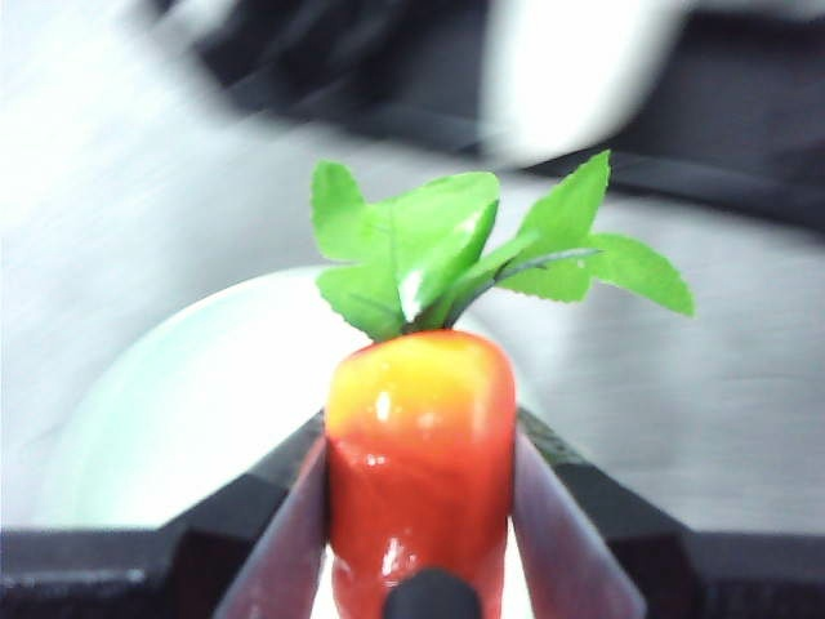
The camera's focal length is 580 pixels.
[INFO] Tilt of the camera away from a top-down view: 27 deg
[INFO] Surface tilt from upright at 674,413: 90 deg
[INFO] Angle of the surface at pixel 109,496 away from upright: 90 deg
